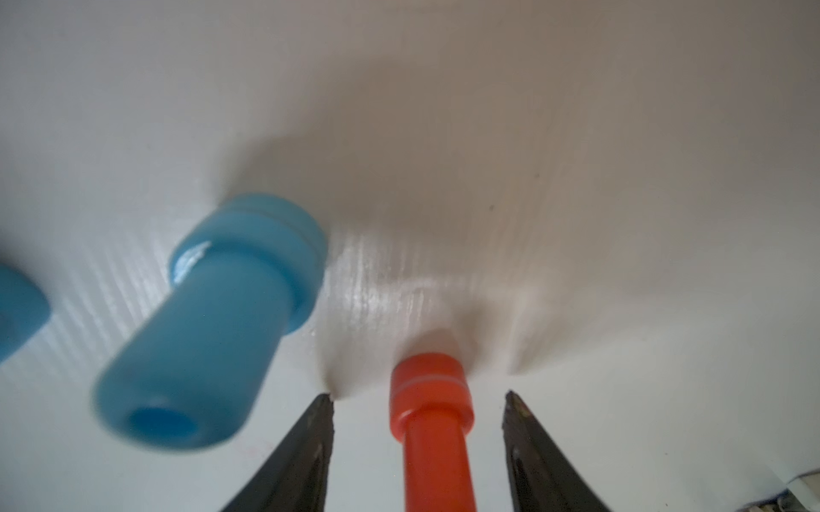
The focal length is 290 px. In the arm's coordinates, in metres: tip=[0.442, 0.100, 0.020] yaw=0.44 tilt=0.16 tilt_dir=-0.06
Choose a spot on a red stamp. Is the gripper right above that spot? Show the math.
Red stamp: pixel (428, 389)
Going straight down, the gripper lands at: (415, 390)
Offset right in the picture ≈ 0.002 m
Offset up in the picture ≈ 0.019 m
Picture right, in the arm's axes = (cos(yaw), sin(yaw)) = (cos(0.44), sin(0.44)) = (0.905, 0.426)
Picture up, in the arm's axes = (-sin(yaw), cos(yaw)) = (-0.426, 0.905)
Move = offset right × picture right + offset up × picture up = 0.002 × (0.905, 0.426) + 0.019 × (-0.426, 0.905) = (-0.006, 0.018) m
New position = tip + move = (0.442, 0.100) + (-0.006, 0.018) = (0.436, 0.118) m
Length of the move = √((-0.006)² + 0.018²) = 0.019 m
Lined up (within 0.02 m)? 0.019 < 0.02, so yes
